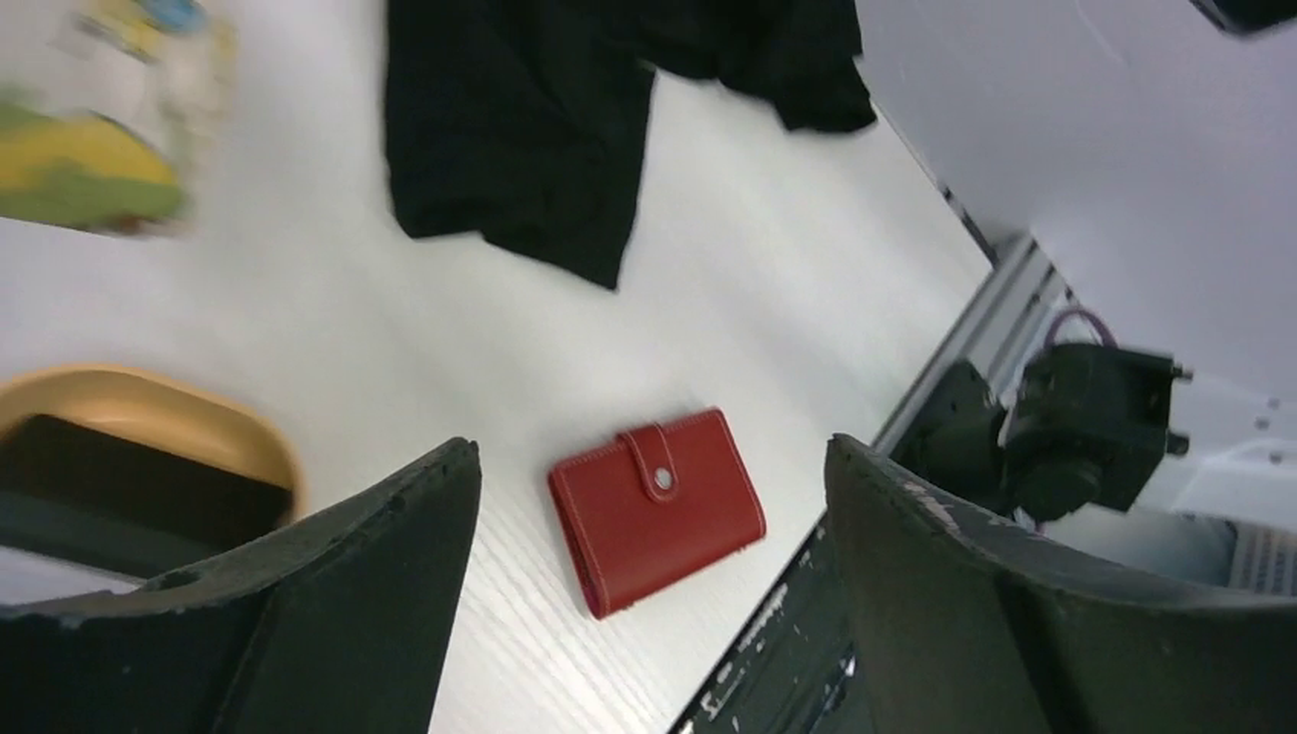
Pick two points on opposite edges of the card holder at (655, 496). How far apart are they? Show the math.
Physical size ≈ 7.8 cm
Edges: (620, 433), (686, 576)
Apparent size = √((686 − 620)² + (576 − 433)²) = 157 px
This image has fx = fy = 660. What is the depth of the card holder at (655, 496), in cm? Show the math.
Depth = focal length × physical size ÷ apparent size = 660 × 7.8 ÷ 157 = 32.8 cm
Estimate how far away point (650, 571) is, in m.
0.316
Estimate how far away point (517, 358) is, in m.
0.334
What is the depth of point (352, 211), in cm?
31.4
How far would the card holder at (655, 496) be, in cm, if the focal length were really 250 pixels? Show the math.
Depth = focal length × physical size ÷ apparent size = 250 × 7.8 ÷ 157 = 12.4 cm
